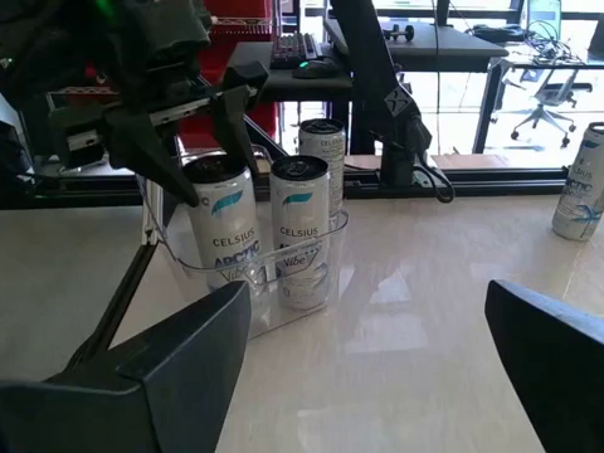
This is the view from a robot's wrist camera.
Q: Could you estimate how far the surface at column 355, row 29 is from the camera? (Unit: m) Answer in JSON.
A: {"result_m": 0.508}
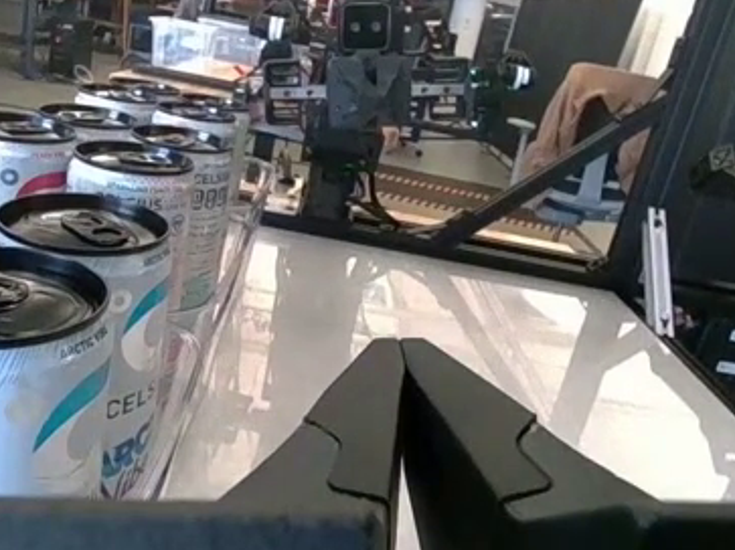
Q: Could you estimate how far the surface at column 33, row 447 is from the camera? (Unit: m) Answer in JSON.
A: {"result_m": 0.151}
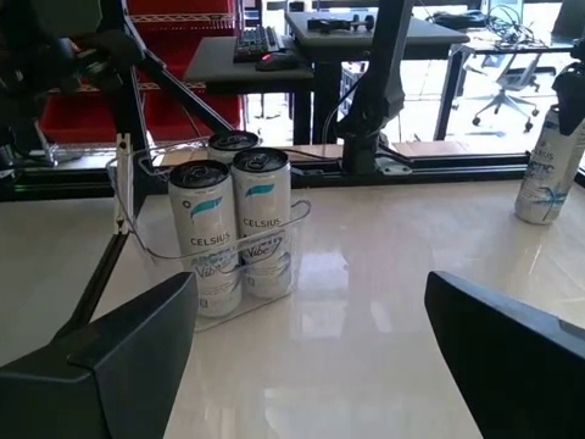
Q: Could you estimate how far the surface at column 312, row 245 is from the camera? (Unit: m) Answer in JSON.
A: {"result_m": 0.533}
